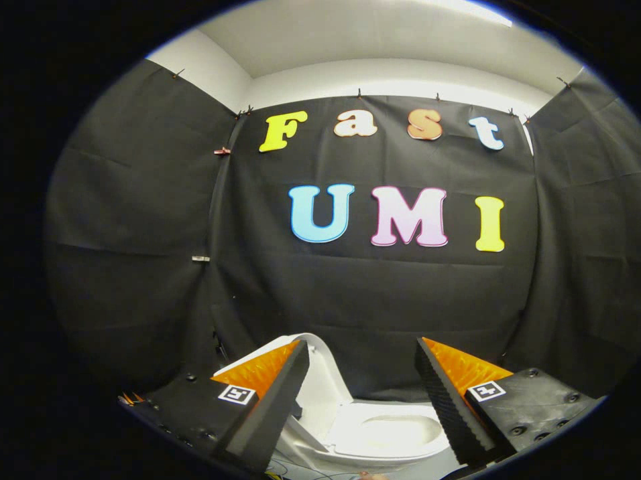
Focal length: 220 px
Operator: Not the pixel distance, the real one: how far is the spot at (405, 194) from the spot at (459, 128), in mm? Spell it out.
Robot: Seven hundred twenty-nine millimetres.
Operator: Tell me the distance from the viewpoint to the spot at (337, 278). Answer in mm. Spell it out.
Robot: Nine hundred seventy-four millimetres.
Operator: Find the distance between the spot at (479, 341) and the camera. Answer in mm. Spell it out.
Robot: Seven hundred sixty-two millimetres.
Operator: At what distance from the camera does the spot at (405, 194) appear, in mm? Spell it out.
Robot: One thousand five millimetres.
